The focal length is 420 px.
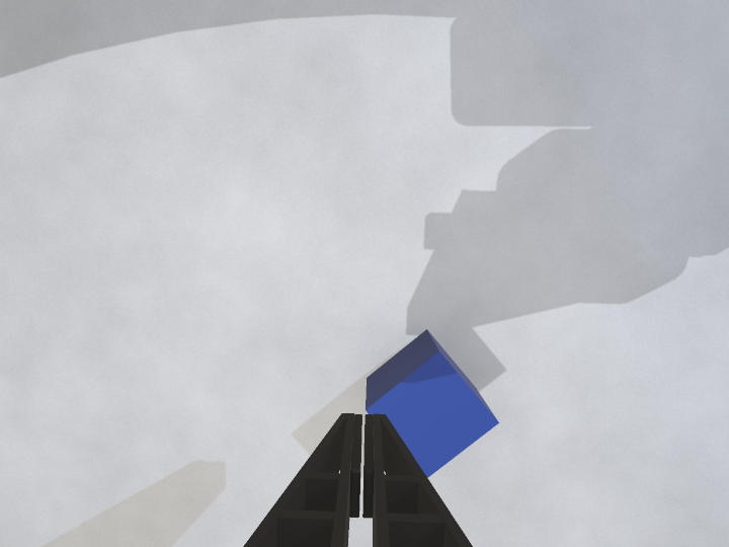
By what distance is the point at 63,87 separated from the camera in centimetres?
16.5

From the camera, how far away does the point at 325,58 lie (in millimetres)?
162

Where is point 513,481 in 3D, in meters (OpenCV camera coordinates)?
(0.063, 0.087, 0.177)

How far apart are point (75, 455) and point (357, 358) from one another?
128 mm

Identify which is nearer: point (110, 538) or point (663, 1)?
point (663, 1)

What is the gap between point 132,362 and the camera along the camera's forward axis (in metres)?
0.17

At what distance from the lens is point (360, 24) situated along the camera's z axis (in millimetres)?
160

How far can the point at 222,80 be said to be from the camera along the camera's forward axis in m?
0.16

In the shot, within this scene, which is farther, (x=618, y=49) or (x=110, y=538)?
(x=110, y=538)

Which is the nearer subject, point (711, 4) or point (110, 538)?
point (711, 4)

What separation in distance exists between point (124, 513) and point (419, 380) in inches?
5.73

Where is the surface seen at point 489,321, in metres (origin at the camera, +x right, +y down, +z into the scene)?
(0.051, 0.019, 0.171)

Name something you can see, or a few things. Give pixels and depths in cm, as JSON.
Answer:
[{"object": "block", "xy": [428, 402], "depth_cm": 14.1}]

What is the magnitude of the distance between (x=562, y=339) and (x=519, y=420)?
0.04 metres

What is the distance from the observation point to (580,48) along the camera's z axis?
16.0 cm

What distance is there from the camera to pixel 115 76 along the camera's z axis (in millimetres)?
164

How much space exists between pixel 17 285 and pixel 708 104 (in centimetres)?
28.2

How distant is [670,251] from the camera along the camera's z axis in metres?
0.17
